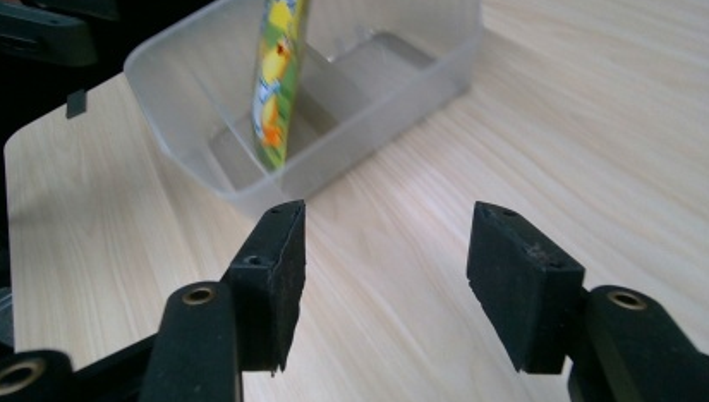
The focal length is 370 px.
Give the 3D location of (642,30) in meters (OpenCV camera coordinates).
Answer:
(0.234, -0.139, 0.303)

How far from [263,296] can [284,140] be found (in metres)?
0.173

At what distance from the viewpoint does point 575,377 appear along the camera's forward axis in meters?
0.069

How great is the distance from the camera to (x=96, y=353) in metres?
0.248

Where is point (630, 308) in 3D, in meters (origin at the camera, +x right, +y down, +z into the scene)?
(0.048, 0.019, 0.064)

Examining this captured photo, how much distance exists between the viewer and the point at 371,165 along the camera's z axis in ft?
0.934

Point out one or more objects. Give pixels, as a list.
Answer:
- clear bin [212,67]

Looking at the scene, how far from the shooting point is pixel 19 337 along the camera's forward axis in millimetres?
267

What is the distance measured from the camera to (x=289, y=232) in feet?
0.279

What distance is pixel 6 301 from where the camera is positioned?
3.598 feet

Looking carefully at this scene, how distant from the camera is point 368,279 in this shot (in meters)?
0.236

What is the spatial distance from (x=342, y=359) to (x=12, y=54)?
0.226 metres

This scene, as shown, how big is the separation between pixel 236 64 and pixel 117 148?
155 mm

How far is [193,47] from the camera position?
28.9cm

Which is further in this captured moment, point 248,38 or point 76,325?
point 248,38

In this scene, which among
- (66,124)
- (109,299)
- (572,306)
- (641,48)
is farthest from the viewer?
(66,124)

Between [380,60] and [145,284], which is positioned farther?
[380,60]

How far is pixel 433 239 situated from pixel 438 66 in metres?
0.118
